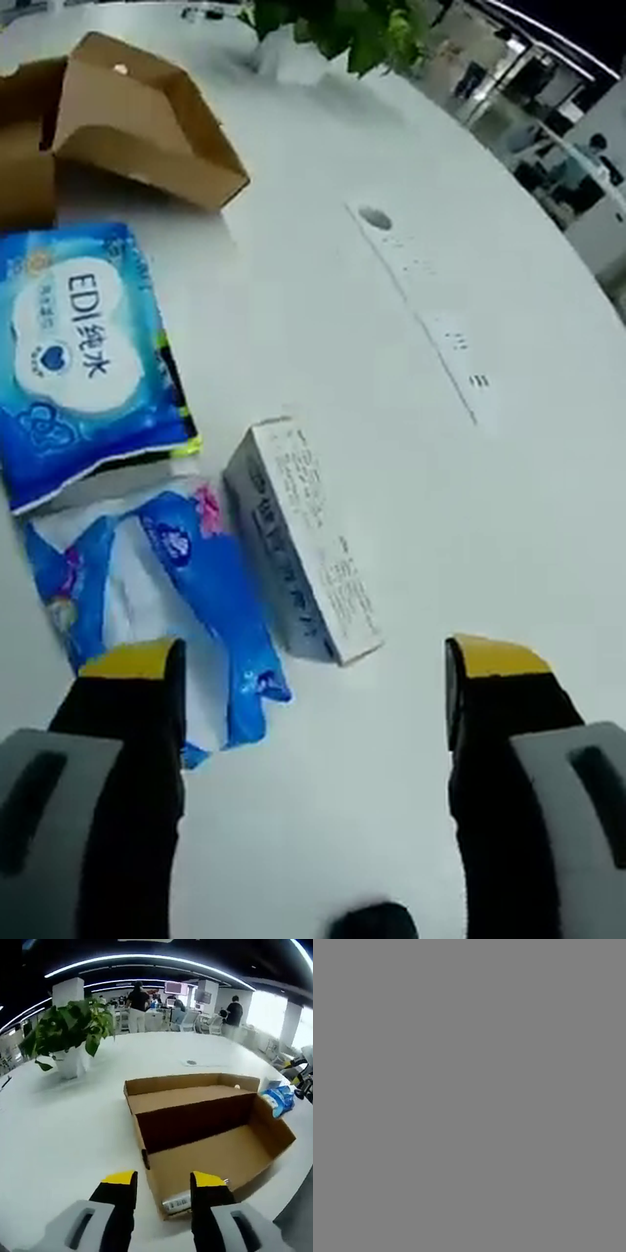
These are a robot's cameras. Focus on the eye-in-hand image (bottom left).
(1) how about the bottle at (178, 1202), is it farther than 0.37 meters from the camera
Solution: no
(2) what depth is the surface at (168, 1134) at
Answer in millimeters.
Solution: 247 millimeters
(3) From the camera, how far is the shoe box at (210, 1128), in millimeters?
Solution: 278 millimeters
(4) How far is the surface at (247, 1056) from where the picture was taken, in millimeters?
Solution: 755 millimeters
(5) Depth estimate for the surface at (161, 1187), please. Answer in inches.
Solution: 7.6 inches
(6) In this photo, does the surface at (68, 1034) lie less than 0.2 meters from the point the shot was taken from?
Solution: no
